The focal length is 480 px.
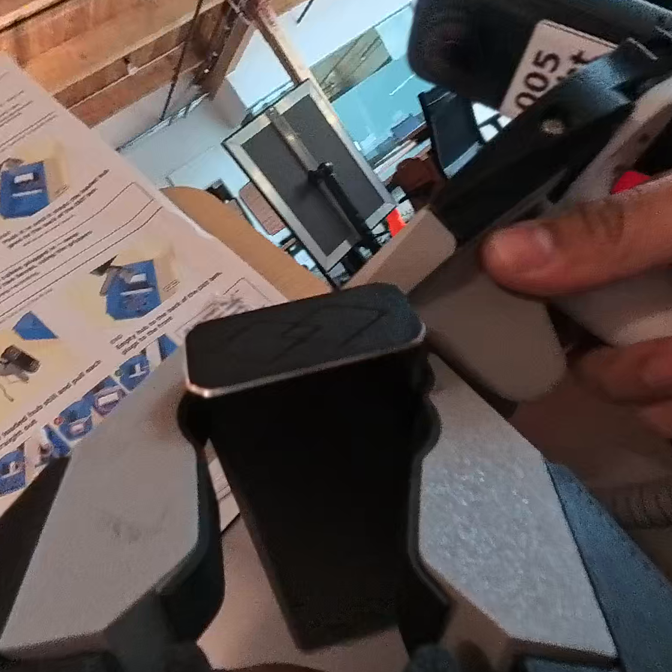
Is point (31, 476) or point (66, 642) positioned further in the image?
point (31, 476)

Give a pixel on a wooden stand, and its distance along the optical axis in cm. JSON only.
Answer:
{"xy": [255, 238], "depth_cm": 48.4}

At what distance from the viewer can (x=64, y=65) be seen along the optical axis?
16.183 feet

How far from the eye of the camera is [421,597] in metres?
0.068

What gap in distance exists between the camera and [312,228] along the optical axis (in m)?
0.998

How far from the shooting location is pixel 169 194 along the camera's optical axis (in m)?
0.492

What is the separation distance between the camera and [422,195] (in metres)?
2.960

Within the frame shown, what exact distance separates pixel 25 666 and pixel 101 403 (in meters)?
0.347

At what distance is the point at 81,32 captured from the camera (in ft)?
16.461

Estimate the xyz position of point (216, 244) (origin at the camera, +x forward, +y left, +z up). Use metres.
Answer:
(0.462, 0.114, 0.082)

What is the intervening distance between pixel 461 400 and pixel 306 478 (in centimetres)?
4.0

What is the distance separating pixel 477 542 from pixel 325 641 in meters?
0.089

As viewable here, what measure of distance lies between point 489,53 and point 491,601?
0.201m

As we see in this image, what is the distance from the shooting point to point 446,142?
2.800 metres

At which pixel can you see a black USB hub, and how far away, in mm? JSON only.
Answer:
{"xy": [322, 493], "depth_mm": 114}

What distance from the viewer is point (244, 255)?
1.542 ft

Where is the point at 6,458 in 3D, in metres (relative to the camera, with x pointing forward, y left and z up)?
(0.332, 0.242, -0.090)
